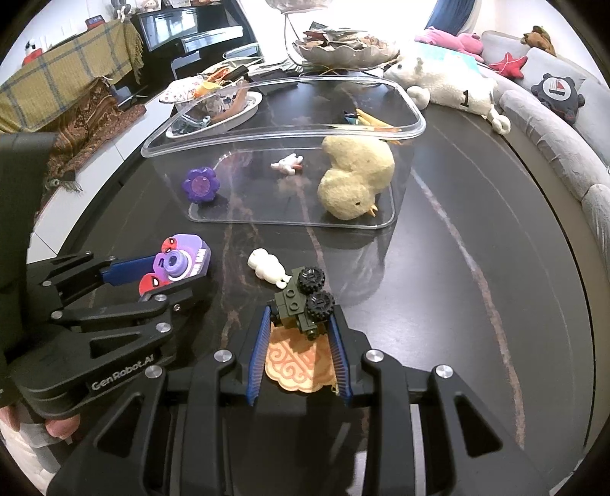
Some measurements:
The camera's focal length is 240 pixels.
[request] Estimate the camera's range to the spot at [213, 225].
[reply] 226 mm.
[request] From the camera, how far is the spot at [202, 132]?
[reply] 248 mm.
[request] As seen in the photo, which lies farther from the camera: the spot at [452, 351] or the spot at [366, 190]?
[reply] The spot at [366, 190].
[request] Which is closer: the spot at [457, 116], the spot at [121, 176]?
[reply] The spot at [457, 116].
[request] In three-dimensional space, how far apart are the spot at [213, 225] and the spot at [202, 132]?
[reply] 127 mm.
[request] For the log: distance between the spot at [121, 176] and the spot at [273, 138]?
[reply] 1397 mm.
